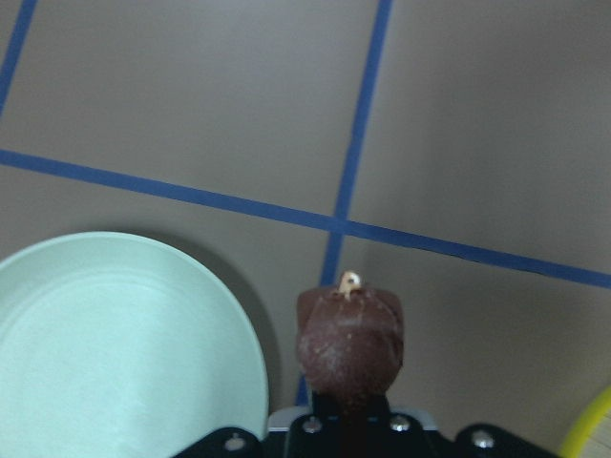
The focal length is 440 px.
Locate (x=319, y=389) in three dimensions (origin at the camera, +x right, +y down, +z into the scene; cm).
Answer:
(0.3, 5.0, 13.5)

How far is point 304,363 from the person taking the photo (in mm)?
130

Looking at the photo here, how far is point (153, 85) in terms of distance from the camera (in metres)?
0.30

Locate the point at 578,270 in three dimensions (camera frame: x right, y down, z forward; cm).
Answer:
(18.7, 2.9, 30.6)

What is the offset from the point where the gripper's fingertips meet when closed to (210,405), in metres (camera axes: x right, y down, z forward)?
(-0.074, 0.053, 0.115)

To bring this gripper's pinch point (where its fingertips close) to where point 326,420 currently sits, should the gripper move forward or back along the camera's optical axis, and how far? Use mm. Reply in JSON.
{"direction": "back", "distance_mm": 43}

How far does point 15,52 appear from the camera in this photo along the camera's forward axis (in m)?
0.30

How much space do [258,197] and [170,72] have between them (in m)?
0.11

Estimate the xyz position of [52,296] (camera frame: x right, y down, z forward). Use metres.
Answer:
(-0.162, 0.043, 0.278)

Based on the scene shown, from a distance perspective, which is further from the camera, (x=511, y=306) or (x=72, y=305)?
(x=511, y=306)

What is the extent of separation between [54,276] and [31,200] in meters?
0.06

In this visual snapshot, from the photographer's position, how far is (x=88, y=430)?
0.894 feet

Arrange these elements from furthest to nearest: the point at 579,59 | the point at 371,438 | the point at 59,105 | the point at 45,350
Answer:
the point at 579,59 → the point at 59,105 → the point at 45,350 → the point at 371,438

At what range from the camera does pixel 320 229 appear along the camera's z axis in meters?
0.30

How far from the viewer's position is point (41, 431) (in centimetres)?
27.0

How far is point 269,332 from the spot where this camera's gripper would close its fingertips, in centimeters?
13.5

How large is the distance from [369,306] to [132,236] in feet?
0.61

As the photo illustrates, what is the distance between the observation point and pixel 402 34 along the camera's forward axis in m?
0.32

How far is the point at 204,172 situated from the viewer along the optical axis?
0.30 metres

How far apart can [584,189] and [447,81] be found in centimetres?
12.4

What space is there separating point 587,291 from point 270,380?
226 mm

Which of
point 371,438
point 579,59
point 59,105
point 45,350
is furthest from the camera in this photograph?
point 579,59

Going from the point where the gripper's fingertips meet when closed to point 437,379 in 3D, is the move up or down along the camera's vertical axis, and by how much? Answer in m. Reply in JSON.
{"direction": "down", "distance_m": 0.042}

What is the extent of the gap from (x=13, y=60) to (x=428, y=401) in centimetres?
36.2

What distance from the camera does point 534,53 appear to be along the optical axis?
321 mm

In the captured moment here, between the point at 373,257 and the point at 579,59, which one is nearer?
the point at 373,257
